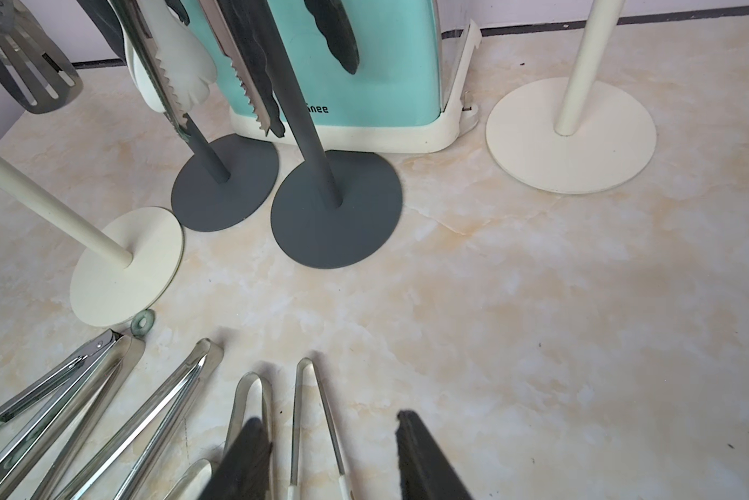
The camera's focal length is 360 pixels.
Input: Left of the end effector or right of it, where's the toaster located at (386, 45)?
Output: Right, that's it.
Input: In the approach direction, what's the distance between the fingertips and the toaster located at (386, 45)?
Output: 25.9 centimeters.
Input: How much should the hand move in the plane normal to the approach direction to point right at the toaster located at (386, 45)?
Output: Move the gripper 4.1 centimeters to the right and 8.0 centimeters up.
